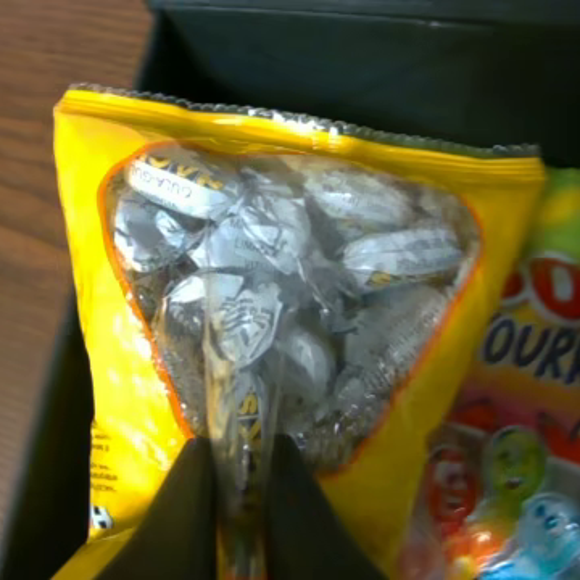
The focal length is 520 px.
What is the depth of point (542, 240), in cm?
14.2
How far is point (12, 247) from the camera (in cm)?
21.7
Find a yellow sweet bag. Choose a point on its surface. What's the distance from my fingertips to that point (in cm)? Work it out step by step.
Where the fingertips would meet: pixel (229, 479), depth ~ 9.5 cm
Yellow sweet bag: pixel (197, 182), depth ~ 10.5 cm
Ahead = object depth - fingertip depth = 10.5 - 9.5 = 1.0 cm
Right of the fingertips ~ -0.6 cm
Down from the fingertips ~ -5.6 cm
Straight-line distance = sqrt(ahead**2 + right**2 + down**2) = sqrt(1.0**2 + (-0.6)**2 + (-5.6)**2) = 5.7 cm
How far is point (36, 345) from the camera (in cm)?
20.5
